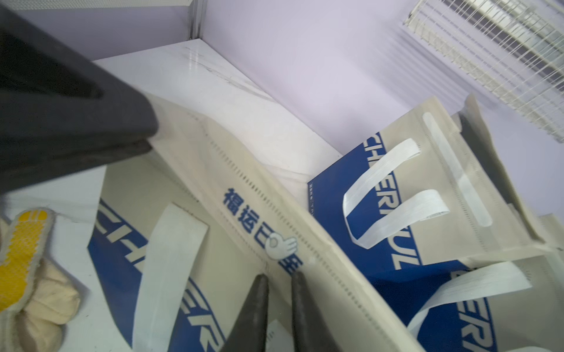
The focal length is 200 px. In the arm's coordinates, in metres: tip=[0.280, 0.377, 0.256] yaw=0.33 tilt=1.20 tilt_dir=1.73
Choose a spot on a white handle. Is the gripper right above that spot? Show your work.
White handle: pixel (426, 206)
Spot straight below the gripper: (280, 284)
Offset right in the picture ≈ 0.171 m
Offset up in the picture ≈ 0.086 m
Picture right, in the arm's axes = (cos(yaw), sin(yaw)) = (cos(0.33), sin(0.33)) = (0.946, 0.324)
Picture up, in the arm's axes = (-sin(yaw), cos(yaw)) = (-0.324, 0.946)
Move = offset right × picture right + offset up × picture up = 0.171 × (0.946, 0.324) + 0.086 × (-0.324, 0.946) = (0.134, 0.137) m
New position = tip + move = (0.280, 0.377) + (0.134, 0.137) = (0.414, 0.514) m
Length of the move = √(0.134² + 0.137²) = 0.192 m
Lined up (within 0.02 m)? 0.192 ≥ 0.02, so no
